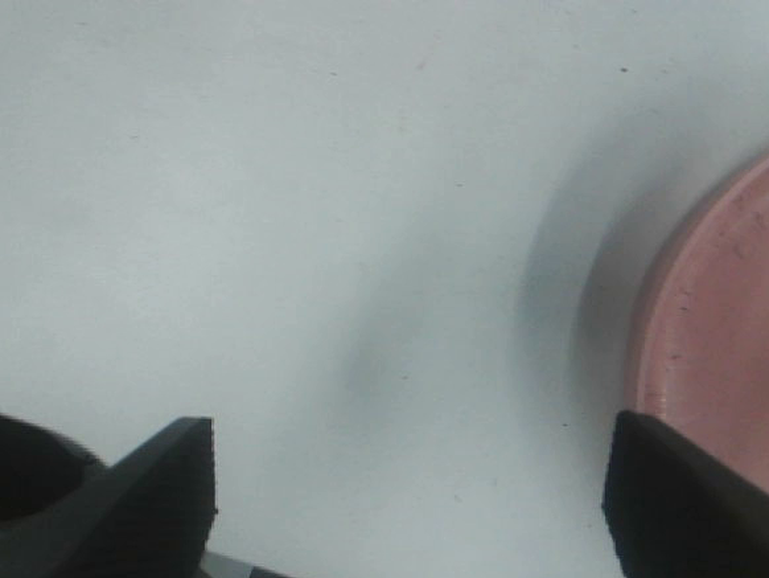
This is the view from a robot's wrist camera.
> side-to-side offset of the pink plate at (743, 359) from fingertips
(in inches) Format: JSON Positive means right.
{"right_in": 4.9}
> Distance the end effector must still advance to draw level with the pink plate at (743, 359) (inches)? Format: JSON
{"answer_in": 4.7}
